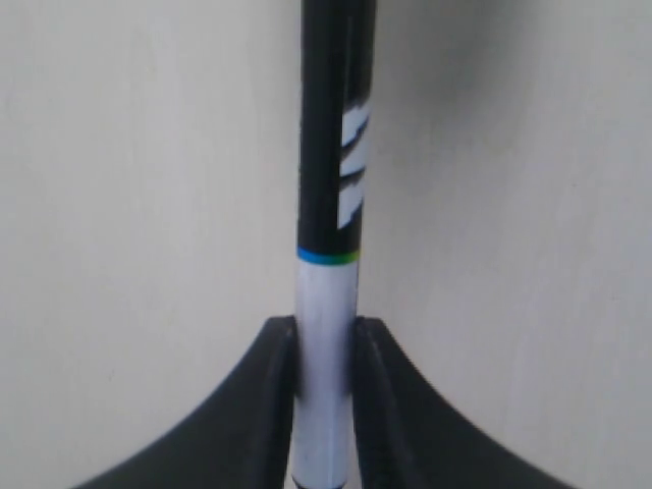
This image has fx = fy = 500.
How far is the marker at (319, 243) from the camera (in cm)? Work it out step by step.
Actual size ≈ 1.4 cm
Endpoints: (297, 243), (360, 244)
Apparent size = √((360 − 297)² + (244 − 243)²) = 63 px
Distance = focal length × actual size / apparent size = 500 × 1.4 / 63 = 11.1 cm
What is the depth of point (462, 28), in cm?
13.4
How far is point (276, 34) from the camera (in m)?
0.155
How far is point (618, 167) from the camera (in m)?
0.127
